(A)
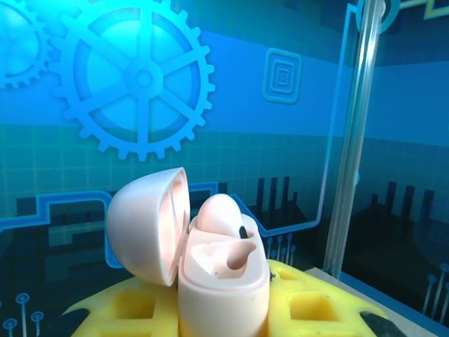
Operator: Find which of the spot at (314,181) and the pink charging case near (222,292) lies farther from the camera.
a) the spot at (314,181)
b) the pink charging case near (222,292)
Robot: a
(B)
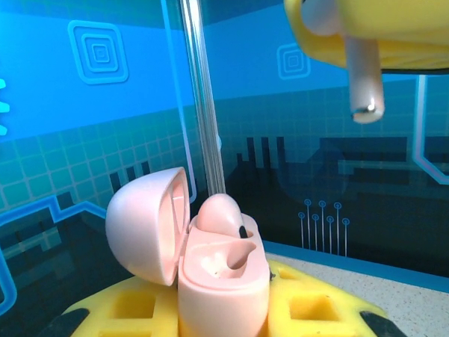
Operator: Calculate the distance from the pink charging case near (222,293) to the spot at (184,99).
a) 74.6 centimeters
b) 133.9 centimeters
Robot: a
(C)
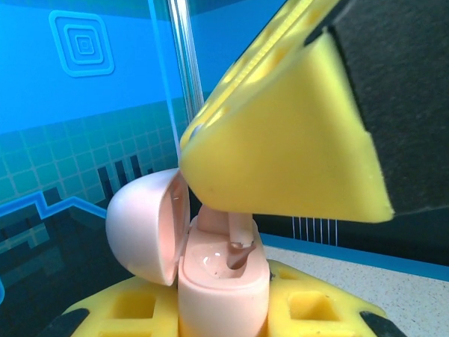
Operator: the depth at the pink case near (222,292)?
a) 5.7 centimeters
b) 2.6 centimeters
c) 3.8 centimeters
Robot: a
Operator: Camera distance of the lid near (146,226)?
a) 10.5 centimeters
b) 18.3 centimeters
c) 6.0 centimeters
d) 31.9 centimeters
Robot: c
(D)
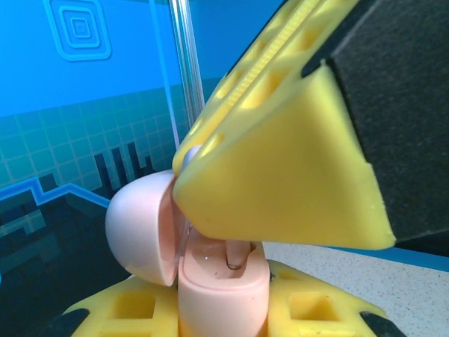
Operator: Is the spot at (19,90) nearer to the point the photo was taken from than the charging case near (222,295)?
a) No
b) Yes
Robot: a
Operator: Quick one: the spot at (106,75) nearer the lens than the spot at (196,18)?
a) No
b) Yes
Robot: b
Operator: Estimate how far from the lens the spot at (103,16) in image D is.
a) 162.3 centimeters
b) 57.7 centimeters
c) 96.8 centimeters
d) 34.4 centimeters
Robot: b
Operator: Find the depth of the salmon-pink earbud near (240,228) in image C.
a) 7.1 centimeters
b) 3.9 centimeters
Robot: a
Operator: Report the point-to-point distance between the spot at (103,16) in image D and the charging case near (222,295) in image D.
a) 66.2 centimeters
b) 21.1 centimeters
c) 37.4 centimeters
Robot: a
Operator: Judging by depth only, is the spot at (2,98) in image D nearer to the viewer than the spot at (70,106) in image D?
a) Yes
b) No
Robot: a
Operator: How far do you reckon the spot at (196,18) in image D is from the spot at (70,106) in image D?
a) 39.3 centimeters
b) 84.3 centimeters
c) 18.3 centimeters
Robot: a
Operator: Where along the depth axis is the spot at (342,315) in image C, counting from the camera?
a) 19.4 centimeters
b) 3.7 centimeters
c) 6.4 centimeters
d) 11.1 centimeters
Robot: c
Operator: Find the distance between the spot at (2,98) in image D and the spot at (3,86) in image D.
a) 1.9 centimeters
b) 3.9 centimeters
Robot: a
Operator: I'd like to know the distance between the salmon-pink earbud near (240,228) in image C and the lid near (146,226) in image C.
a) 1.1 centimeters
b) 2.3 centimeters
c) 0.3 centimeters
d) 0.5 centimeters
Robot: b
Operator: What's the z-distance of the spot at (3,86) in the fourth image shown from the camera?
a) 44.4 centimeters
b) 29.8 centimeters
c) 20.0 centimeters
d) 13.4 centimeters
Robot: a
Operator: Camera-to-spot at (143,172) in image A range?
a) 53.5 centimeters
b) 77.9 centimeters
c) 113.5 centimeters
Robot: a
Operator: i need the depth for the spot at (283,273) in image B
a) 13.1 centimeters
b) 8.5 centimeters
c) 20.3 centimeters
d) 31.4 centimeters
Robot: b
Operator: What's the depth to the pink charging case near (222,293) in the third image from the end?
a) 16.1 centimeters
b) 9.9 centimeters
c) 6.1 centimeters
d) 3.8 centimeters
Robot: c
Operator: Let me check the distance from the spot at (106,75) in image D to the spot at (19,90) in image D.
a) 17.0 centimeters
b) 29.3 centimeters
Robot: a
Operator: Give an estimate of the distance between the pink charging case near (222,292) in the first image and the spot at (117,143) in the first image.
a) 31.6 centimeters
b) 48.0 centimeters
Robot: b
